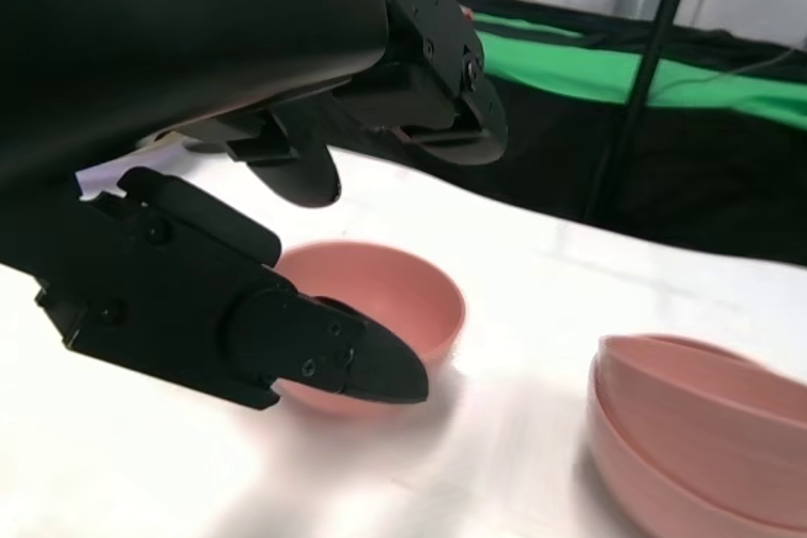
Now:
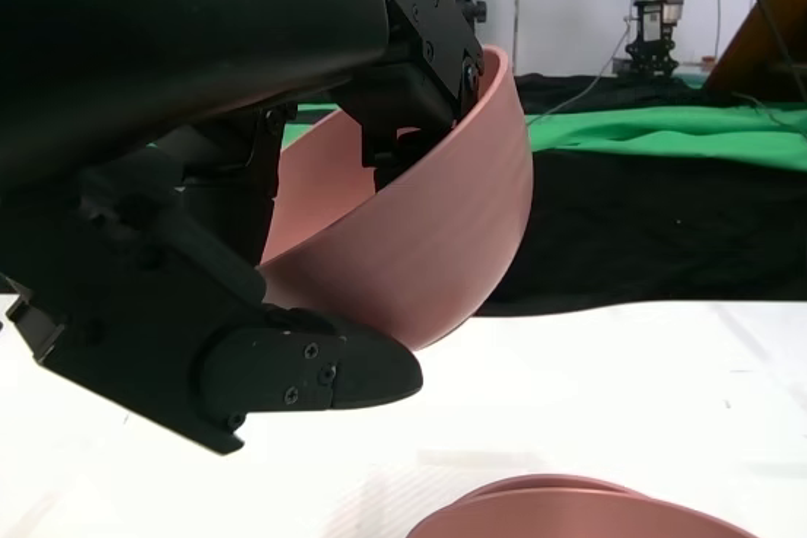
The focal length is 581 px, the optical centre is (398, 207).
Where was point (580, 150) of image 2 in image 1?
[756, 116]
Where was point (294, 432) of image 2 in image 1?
[470, 276]
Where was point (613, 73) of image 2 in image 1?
[806, 48]
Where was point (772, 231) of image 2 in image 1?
out of view
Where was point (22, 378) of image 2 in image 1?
[261, 187]
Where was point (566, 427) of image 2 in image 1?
[694, 334]
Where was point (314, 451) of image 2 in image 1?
[486, 293]
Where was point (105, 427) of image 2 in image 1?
[328, 235]
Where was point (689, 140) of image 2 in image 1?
out of view
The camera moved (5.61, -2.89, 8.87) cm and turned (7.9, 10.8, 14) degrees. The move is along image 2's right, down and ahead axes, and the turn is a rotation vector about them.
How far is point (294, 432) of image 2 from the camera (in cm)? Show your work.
Same point in image 1: (470, 276)
Lens distortion: small
Without the rotation = (470, 276) rotated by (-7.9, -10.8, -14) degrees = (386, 351)
Parallax in x = 386 - 294 = 92 px
Pixels from centre = 386 - 398 = -12 px
Depth = (focal length · move right - pixels from centre · move ahead) / parallax = (581 · 5.61 - (-12) · 8.87) / 92 = (3259.41 - (-106.44)) / 92 = 3365.85 / 92 = 36.6 cm
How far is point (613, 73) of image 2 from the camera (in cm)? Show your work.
Same point in image 1: (806, 48)
Lens distortion: small
Without the rotation = (806, 48) rotated by (-7.9, -10.8, -14) degrees = (617, 73)
Parallax in x = 617 - 613 = 4 px, too small to triangulate
Depth ≈ 125.2 cm
